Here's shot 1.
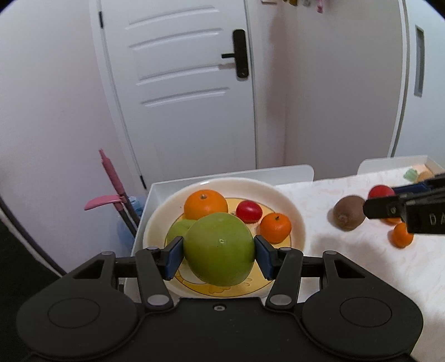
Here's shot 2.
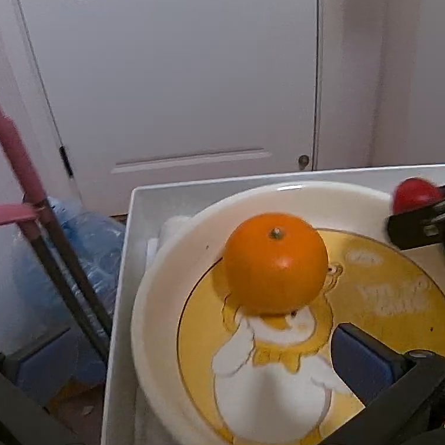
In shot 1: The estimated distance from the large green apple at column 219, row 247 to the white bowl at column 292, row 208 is 17.2 cm.
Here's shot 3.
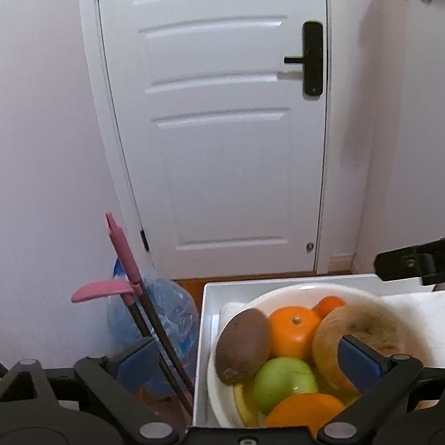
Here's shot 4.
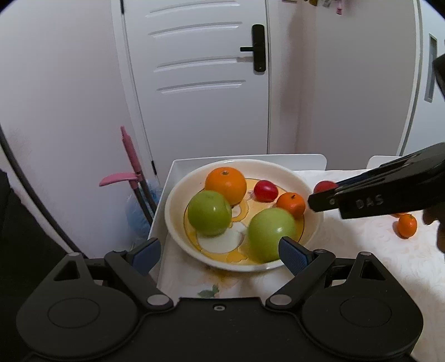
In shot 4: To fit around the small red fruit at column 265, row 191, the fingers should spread 3.6 cm.
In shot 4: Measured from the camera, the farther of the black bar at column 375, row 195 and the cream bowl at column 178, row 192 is the cream bowl.
